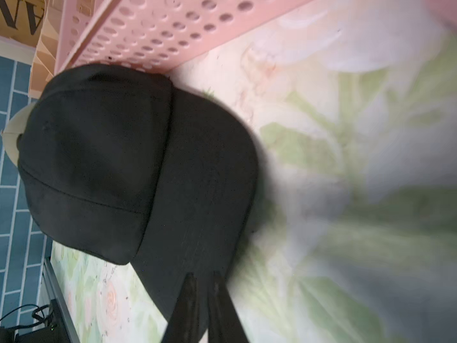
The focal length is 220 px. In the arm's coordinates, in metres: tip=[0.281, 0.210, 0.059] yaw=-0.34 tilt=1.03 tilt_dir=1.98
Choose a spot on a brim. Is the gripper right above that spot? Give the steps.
Brim: at (205, 188)
Where the gripper would land: (259, 263)
Error right in the picture: about -0.027 m
Error up in the picture: about 0.041 m
Picture right, in the arm's axes = (cos(yaw), sin(yaw)) = (cos(-0.34), sin(-0.34)) = (0.943, -0.333)
Picture up, in the arm's axes = (-sin(yaw), cos(yaw)) = (0.333, 0.943)
Move = error right * picture right + error up * picture up = -0.027 * (0.943, -0.333) + 0.041 * (0.333, 0.943) = (-0.012, 0.048) m
Goal = tip + move = (0.281, 0.210) + (-0.012, 0.048) = (0.269, 0.258) m
Distance to move = sqrt((-0.012)^2 + 0.048^2) = 0.049 m
Lined up (within 0.02 m)? 0.049 >= 0.02, so no
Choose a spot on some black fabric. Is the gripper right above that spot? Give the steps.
Black fabric: at (139, 163)
Where the gripper would land: (259, 263)
Error right in the picture: about -0.068 m
Error up in the picture: about 0.060 m
Picture right, in the arm's axes = (cos(yaw), sin(yaw)) = (cos(-0.34), sin(-0.34)) = (0.943, -0.333)
Picture up, in the arm's axes = (-sin(yaw), cos(yaw)) = (0.333, 0.943)
Move = error right * picture right + error up * picture up = -0.068 * (0.943, -0.333) + 0.060 * (0.333, 0.943) = (-0.044, 0.079) m
Goal = tip + move = (0.281, 0.210) + (-0.044, 0.079) = (0.237, 0.289) m
Distance to move = sqrt((-0.044)^2 + 0.079^2) = 0.090 m
Lined up (within 0.02 m)? 0.090 >= 0.02, so no
